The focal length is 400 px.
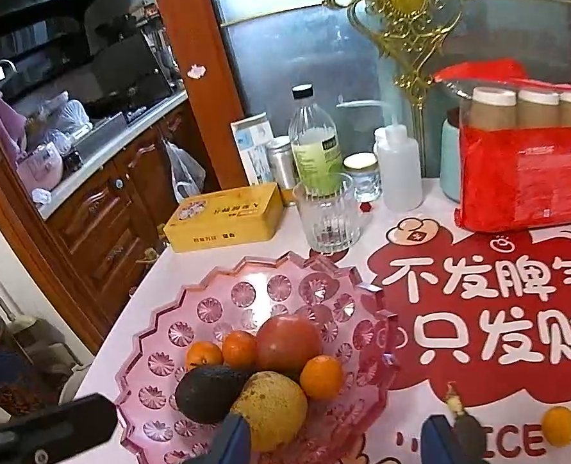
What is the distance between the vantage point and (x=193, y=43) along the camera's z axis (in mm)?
621

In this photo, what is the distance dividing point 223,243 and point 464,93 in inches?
16.30

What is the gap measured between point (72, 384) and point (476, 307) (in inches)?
57.26

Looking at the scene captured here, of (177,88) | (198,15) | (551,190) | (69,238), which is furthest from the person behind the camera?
(177,88)

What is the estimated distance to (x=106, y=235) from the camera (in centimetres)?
145.6

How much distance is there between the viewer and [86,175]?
4.468 ft

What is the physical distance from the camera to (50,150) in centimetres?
124.2

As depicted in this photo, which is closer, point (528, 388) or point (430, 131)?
point (528, 388)

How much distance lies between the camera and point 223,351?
0.387 metres

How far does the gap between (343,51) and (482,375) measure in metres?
0.539

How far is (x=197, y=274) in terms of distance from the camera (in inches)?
23.03

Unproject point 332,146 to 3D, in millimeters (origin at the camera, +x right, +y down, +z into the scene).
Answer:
(68, -133, 590)

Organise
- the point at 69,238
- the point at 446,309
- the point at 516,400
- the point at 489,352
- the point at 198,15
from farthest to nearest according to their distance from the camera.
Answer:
the point at 69,238 → the point at 198,15 → the point at 446,309 → the point at 489,352 → the point at 516,400

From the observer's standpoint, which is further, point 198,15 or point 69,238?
point 69,238

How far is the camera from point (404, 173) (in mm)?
555

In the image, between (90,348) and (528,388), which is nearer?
(528,388)

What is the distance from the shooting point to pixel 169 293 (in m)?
0.565

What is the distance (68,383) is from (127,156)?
96.0cm

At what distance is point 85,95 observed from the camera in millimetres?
1971

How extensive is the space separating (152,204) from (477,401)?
166.3 cm

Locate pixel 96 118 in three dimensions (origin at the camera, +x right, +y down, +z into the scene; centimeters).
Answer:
(-95.3, -61.3, 177.3)

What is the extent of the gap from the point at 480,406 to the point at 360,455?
0.121 metres

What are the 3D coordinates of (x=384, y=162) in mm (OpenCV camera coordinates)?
(142, -106, 561)
